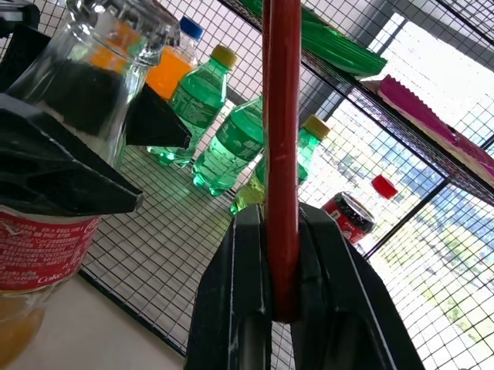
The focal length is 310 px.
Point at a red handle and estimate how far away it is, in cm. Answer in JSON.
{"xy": [282, 38], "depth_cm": 6.3}
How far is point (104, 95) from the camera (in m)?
0.115
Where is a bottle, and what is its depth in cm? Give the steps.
Pixel: (237, 142)
Endpoints: (216, 132), (253, 159)
Apparent size = sqrt((253 - 216)^2 + (159 - 132)^2) = 46 px
Real size: about 5.4 cm
Distance from the camera = focal length * real size / apparent size = 310 * 5.4 / 46 = 36.4 cm
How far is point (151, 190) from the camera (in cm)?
32.6
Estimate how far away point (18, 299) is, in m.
0.124
